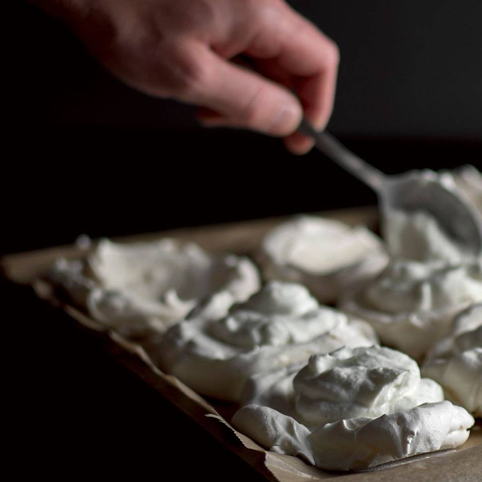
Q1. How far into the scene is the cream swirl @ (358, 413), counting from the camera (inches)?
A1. Looks like 23 inches.

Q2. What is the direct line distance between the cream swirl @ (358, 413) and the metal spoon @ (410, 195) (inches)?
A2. 8 inches

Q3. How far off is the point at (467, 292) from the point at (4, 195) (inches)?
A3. Around 14 inches.

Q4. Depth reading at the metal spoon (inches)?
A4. I'd say 31 inches.

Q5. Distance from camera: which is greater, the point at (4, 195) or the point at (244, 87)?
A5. The point at (4, 195) is the farther one.

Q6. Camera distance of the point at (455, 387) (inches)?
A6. 24 inches.

